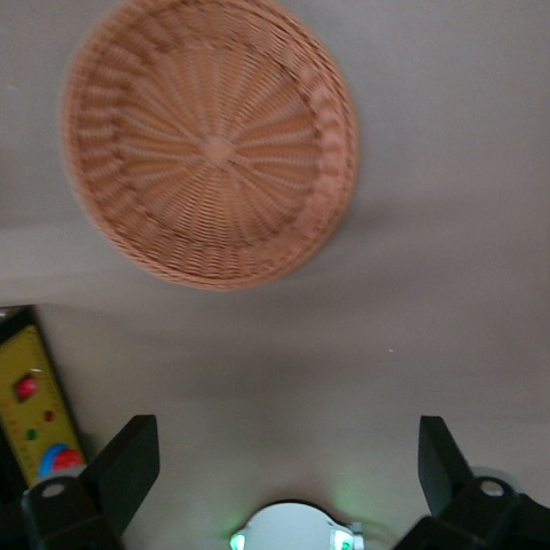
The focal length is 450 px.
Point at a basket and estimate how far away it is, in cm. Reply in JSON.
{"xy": [211, 126], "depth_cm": 47.6}
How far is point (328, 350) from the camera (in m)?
0.57
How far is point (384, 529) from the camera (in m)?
0.68
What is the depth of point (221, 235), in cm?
50.7
